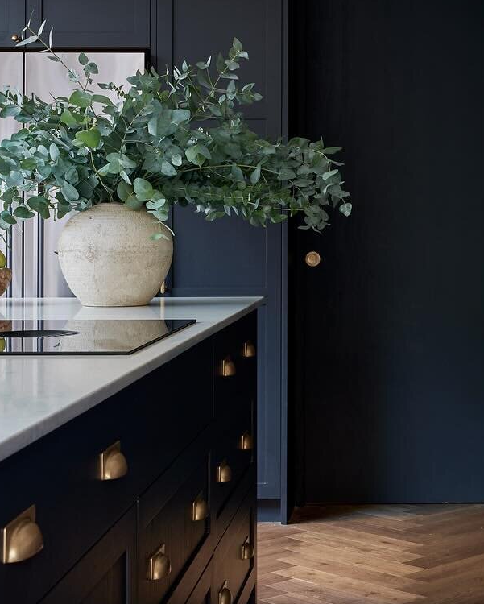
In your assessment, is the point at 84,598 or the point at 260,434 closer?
the point at 84,598

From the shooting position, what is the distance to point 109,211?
9.22 feet

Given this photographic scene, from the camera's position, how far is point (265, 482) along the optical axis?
465cm

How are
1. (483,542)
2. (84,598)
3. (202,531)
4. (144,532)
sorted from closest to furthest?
(84,598) → (144,532) → (202,531) → (483,542)

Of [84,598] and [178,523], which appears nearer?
[84,598]

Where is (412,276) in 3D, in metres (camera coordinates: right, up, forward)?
(0.72, 0.11, 4.95)

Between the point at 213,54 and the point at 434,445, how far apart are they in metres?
1.84

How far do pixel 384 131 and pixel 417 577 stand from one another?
1972 mm

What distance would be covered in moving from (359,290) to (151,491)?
3110mm

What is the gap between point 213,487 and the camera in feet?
8.74

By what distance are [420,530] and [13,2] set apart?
8.46 ft

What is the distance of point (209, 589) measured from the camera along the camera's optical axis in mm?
2609

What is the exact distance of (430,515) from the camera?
472 centimetres

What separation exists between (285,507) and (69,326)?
238 cm

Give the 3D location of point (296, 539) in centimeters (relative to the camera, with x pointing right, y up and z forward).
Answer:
(20, -89, 439)

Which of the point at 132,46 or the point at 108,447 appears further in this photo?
the point at 132,46

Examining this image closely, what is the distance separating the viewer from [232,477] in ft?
9.80

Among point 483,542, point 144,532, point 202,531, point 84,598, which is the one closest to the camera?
point 84,598

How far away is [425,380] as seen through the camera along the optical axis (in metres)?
4.94

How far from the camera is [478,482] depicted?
4.91 meters

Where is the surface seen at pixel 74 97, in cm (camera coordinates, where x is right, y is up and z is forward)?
(-38, 46, 274)

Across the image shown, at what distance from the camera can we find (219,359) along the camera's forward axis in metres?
2.77

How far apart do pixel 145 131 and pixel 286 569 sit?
1812mm
